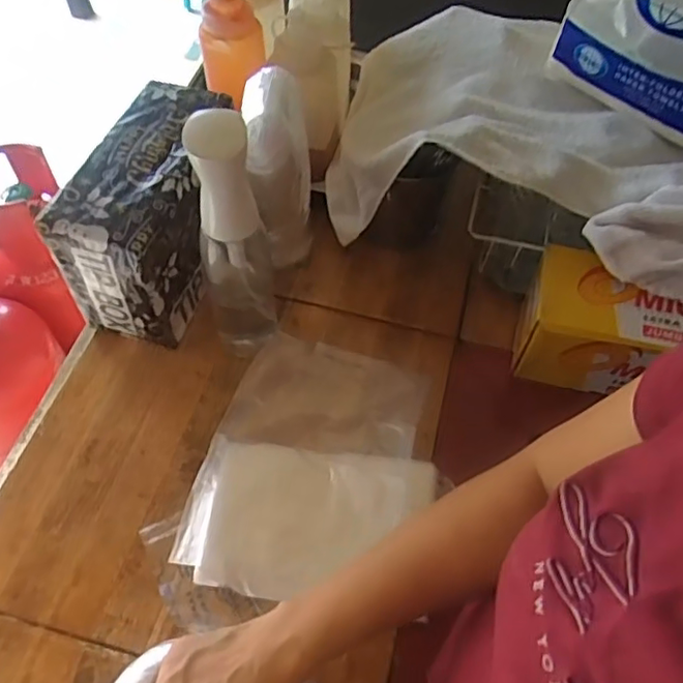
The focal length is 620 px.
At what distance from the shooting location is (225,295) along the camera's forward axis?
609 millimetres

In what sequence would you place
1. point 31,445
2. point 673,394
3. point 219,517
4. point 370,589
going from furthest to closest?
1. point 31,445
2. point 219,517
3. point 370,589
4. point 673,394

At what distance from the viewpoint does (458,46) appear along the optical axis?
774 mm

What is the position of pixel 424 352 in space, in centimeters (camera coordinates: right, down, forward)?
(9.7, 1.3, 71.9)

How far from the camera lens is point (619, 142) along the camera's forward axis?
2.225 feet

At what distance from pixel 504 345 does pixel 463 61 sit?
1.162 feet

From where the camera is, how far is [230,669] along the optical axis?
1.299ft

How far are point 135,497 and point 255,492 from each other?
0.402 feet

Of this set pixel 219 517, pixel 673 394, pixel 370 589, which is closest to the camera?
pixel 673 394

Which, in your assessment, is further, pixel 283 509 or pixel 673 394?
pixel 283 509

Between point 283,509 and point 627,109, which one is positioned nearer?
point 283,509

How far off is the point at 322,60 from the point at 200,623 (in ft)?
2.09

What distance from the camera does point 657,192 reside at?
1.991ft

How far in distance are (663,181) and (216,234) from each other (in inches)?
18.23

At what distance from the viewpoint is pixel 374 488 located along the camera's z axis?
587mm

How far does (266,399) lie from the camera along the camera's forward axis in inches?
26.19

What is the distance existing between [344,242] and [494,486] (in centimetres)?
42.7

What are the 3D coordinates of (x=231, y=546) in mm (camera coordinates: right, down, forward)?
(-99, 185, 558)

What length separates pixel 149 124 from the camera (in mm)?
660

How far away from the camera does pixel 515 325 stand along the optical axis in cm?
73.6

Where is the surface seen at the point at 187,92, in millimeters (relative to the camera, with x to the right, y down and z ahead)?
(-170, -275, 684)

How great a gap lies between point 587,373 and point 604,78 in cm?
32.7
